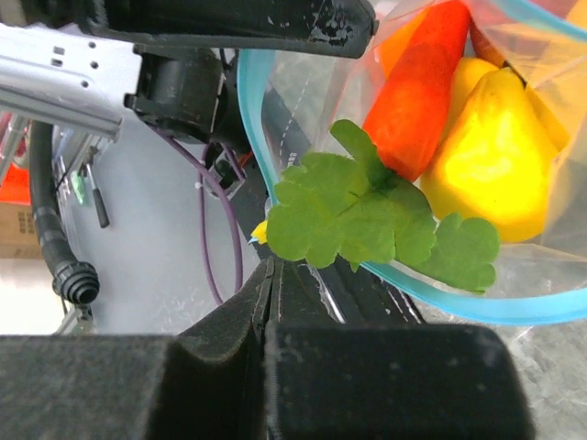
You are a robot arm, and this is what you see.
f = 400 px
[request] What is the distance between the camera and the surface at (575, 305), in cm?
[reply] 15.0 centimetres
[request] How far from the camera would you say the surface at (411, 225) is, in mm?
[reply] 178 millimetres
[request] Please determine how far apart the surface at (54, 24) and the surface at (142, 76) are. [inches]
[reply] 9.9 inches
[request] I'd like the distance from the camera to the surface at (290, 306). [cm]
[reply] 9.5 centimetres
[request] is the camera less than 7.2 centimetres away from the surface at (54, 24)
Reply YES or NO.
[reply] NO
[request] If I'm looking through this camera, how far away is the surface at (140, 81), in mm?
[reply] 344 millimetres
